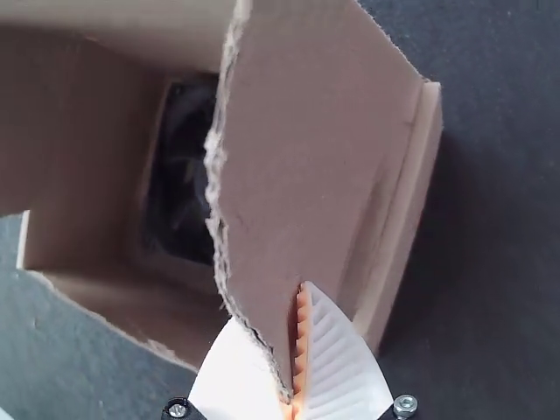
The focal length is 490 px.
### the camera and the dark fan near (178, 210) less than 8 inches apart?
no

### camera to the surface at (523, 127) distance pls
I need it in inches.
8.4

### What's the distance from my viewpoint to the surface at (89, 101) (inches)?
9.0

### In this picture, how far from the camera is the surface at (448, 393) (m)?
0.226

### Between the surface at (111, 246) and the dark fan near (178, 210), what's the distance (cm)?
5.1

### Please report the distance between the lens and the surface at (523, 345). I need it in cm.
21.3

